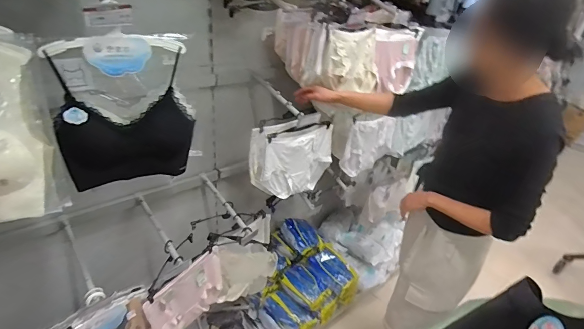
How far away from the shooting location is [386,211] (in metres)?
2.113

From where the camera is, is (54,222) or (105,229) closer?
(54,222)

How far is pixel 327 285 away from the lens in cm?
170.7

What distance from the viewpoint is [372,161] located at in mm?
1777

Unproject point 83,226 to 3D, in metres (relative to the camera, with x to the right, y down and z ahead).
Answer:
(-0.713, 0.212, 1.207)

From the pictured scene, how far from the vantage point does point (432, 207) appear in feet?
3.722

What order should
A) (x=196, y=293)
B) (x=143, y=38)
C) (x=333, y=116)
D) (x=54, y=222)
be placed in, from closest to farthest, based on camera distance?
(x=143, y=38)
(x=54, y=222)
(x=196, y=293)
(x=333, y=116)

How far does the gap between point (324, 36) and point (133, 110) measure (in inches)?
26.52

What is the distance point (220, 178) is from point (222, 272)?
402mm

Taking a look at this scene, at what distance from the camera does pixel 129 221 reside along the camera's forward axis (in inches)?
52.30

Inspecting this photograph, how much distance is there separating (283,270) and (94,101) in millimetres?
1234

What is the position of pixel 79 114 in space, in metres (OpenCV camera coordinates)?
(-0.472, -0.111, 0.789)

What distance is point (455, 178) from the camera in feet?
3.665

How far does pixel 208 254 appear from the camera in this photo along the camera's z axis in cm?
128.9

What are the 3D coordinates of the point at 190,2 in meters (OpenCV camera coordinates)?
(-0.323, -0.516, 1.133)

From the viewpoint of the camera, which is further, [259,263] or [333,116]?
[333,116]

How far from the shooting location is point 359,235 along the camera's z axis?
7.019ft

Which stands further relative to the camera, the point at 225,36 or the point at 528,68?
the point at 225,36

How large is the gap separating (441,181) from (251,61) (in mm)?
851

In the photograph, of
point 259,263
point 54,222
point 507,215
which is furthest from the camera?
point 259,263

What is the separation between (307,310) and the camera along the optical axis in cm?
166.1

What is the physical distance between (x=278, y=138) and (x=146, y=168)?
1.651 feet

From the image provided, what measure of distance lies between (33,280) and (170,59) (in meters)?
0.909
